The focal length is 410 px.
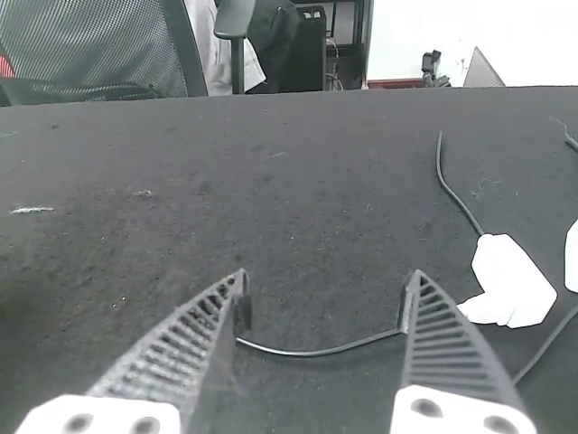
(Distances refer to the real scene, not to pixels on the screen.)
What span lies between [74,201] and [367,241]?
0.754ft

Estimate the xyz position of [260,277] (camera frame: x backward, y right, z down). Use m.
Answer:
(-0.263, -0.015, 0.042)

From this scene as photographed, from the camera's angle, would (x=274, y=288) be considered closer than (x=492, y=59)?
Yes

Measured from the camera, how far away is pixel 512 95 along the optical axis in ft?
1.183

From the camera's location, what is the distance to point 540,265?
0.250 meters

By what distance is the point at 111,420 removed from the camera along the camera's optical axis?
7.3cm

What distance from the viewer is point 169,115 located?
0.397 metres

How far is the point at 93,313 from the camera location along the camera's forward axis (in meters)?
0.256

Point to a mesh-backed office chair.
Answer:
(91,41)

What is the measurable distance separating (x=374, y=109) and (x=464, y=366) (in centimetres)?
30.8

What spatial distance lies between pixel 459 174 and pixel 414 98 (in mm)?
103

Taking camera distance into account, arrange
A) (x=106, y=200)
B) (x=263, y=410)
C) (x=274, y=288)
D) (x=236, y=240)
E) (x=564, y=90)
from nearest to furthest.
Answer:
(x=263, y=410)
(x=274, y=288)
(x=236, y=240)
(x=106, y=200)
(x=564, y=90)

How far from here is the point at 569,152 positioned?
0.308 meters

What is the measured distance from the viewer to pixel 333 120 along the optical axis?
365 mm

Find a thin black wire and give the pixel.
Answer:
[317, 353]

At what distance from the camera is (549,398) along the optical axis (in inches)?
7.90

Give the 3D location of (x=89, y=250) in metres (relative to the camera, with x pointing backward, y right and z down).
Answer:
(-0.291, -0.137, 0.027)

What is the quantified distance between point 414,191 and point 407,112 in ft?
0.315

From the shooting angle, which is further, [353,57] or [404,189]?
[353,57]
